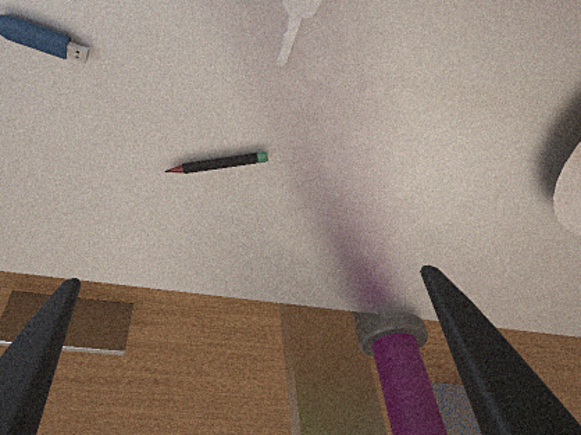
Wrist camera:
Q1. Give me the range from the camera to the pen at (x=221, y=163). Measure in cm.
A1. 33.5

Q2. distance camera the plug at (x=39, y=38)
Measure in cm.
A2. 24.9

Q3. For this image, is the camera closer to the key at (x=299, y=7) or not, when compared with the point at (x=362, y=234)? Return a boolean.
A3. True

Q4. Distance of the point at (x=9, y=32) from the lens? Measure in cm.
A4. 24.4

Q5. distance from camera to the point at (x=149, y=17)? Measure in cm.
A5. 25.9

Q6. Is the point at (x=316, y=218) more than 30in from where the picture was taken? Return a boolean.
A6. False

